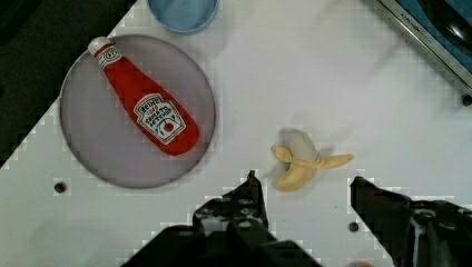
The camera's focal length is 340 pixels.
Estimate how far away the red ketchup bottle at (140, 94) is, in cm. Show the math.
Physical span: about 6.1 cm
Opposite edges: (126, 110), (154, 81)
Span in pixels = sqrt((154 - 126)^2 + (110 - 81)^2) = 40 px
Distance from the camera = focal length * physical span / span in pixels = 340 * 6.1 / 40 = 51.9 cm
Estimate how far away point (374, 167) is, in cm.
57.9
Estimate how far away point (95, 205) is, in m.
0.578
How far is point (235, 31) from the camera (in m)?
0.583
